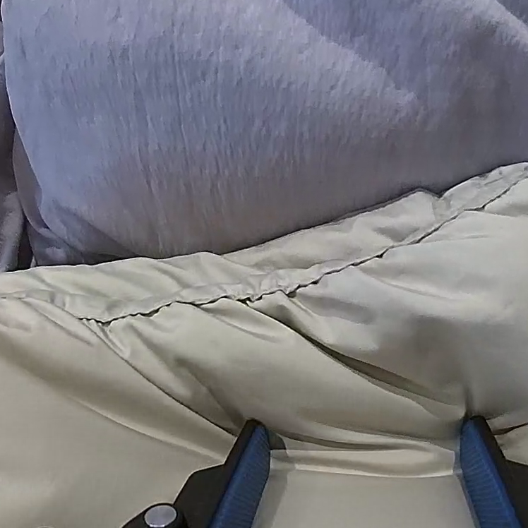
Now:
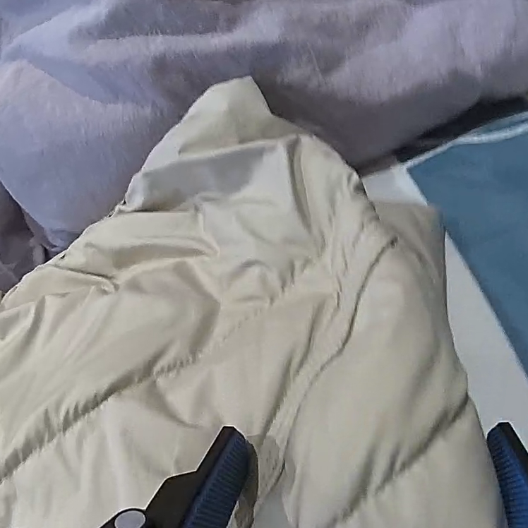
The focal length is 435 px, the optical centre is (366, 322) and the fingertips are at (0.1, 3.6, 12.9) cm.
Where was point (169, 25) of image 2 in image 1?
out of view
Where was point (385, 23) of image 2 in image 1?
out of view
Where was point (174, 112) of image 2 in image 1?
[449, 133]
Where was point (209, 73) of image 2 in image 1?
out of view
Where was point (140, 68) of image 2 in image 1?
[445, 17]
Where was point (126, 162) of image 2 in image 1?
[300, 162]
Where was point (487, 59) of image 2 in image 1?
out of view
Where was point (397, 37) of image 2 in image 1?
out of view
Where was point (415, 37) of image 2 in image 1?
out of view
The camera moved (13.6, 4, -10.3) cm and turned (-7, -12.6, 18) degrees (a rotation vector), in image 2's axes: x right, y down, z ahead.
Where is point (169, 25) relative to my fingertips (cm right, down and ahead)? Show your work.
In image 1: out of view, so can't triangulate
Depth by eye ~ 17.9 cm
Right of the camera ~ -10.9 cm
Down from the camera ~ -16.3 cm
From the fingertips = (right, down, depth) - fingertips = (-10.9, -16.3, 17.9) - (0.1, 3.6, 12.9) = (-11.0, -19.9, 5.0) cm
Would closing now pinch that exact spot? no
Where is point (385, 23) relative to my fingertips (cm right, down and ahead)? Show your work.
In image 1: out of view, so can't triangulate
Depth by eye ~ 21.3 cm
Right of the camera ~ 1.1 cm
Down from the camera ~ -17.7 cm
From the fingertips = (right, down, depth) - fingertips = (1.1, -17.7, 21.3) - (0.1, 3.6, 12.9) = (1.0, -21.3, 8.4) cm
Would closing now pinch that exact spot? no
